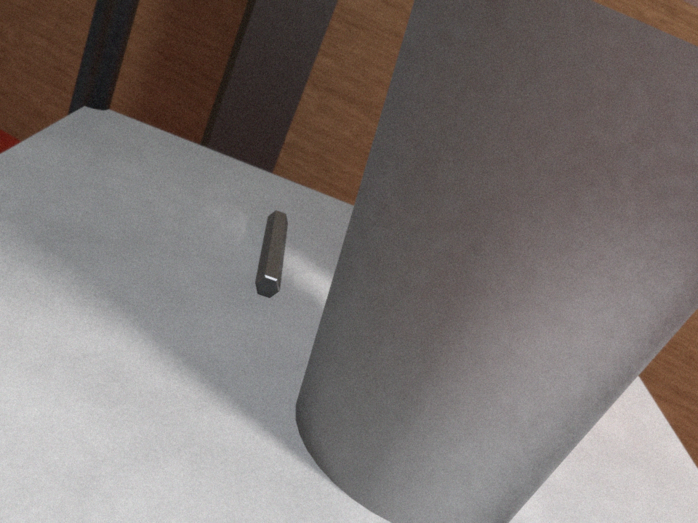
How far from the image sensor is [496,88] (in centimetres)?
11.4

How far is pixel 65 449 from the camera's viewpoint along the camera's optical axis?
0.440ft

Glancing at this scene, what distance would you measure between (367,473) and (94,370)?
0.06m

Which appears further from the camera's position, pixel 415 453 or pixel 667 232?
pixel 415 453

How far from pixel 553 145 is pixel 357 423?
0.07 meters

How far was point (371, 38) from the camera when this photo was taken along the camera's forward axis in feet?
8.73

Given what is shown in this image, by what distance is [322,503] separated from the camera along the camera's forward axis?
148mm

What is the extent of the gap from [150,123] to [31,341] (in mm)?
3085

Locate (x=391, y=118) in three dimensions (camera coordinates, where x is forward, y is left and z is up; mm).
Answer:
(137, -8, 27)

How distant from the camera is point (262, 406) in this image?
6.64 inches

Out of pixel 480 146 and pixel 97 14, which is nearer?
pixel 480 146

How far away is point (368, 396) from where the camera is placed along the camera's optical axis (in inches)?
5.66

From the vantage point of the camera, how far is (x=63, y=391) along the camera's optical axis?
14.7 centimetres

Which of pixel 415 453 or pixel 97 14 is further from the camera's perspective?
pixel 97 14

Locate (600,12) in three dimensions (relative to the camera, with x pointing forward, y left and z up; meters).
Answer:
(0.103, -0.035, 0.035)

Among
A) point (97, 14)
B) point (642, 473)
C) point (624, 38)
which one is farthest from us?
point (97, 14)

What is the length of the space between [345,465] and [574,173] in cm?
7.7

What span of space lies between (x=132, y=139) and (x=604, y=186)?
0.22 m

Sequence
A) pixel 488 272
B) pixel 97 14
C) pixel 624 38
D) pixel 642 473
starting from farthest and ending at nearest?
1. pixel 97 14
2. pixel 642 473
3. pixel 488 272
4. pixel 624 38

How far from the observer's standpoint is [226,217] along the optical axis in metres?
0.26

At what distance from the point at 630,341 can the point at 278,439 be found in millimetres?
77

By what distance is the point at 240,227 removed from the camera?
25.3cm

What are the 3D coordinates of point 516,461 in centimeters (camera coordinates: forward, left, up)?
(14.2, -3.3, -3.9)
